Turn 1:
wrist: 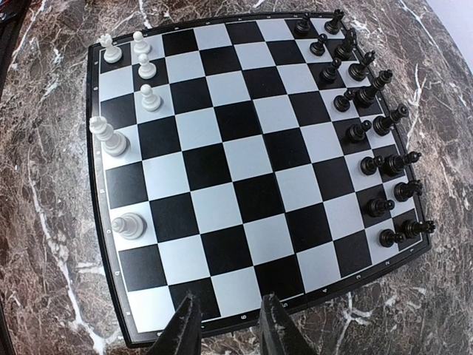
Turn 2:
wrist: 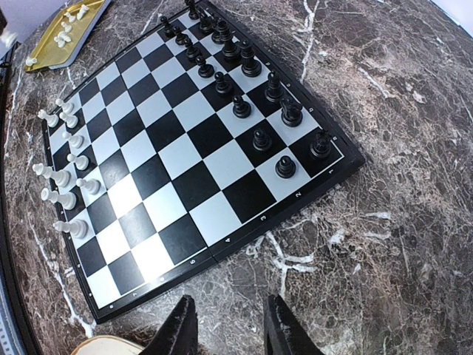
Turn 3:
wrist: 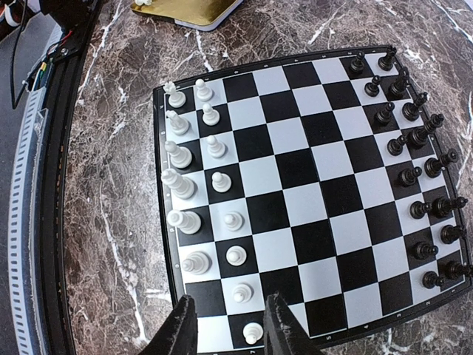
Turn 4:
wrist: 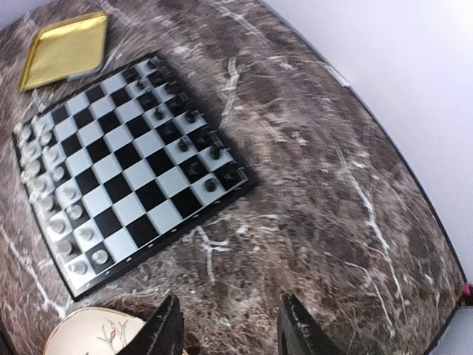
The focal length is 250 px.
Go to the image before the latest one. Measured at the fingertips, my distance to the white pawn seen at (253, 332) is 109 mm.
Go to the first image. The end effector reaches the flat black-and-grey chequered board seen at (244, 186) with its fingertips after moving 10 mm right, 2 mm up and 103 mm forward.
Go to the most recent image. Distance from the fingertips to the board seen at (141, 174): 247 mm.
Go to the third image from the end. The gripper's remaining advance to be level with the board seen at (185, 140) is 150 mm.
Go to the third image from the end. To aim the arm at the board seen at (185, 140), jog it 40 mm left and 22 mm up.
